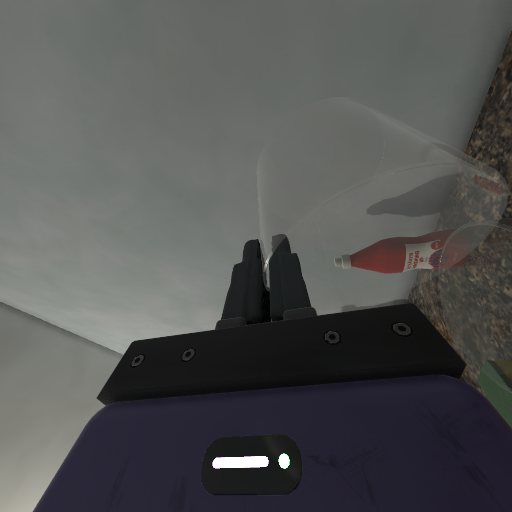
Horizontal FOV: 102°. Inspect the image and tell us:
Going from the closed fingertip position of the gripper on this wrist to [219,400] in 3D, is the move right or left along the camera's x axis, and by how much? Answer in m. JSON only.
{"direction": "left", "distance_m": 0.019}

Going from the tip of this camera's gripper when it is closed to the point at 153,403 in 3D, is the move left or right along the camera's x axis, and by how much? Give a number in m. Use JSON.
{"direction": "left", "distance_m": 0.036}

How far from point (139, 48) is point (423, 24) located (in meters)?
0.370

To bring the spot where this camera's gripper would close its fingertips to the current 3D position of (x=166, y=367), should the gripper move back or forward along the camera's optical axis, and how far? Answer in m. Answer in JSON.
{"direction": "back", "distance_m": 0.091}

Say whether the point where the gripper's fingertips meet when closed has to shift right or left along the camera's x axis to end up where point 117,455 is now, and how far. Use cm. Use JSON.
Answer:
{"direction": "left", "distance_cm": 4.0}

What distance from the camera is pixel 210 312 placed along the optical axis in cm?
89.7

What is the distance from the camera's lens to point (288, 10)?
0.252 m

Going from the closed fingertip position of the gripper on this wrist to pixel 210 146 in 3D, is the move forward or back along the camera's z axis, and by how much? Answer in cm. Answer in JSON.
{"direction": "forward", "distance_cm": 22.7}

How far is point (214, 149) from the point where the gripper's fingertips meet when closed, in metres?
0.314

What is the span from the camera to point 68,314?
3.515ft

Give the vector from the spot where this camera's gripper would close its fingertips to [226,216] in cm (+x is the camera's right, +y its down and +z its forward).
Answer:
(-8.1, -9.3, 34.4)

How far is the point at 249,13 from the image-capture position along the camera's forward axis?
0.257m

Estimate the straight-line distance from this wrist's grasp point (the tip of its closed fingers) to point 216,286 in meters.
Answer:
0.611

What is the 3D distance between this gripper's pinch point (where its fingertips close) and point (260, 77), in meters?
0.298

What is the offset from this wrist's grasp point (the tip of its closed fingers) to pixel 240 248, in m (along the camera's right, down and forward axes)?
(-0.053, -0.019, 0.423)

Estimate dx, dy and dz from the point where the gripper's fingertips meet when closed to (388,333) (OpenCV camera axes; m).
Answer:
(0.025, 0.022, -0.099)

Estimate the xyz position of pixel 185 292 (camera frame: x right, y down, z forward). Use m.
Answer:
(-0.269, 0.139, 0.788)

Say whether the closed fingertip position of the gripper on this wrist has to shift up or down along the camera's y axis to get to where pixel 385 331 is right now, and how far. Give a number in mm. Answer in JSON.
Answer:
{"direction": "down", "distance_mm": 22}

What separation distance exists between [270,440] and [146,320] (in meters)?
1.171

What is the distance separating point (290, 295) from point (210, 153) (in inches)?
14.99
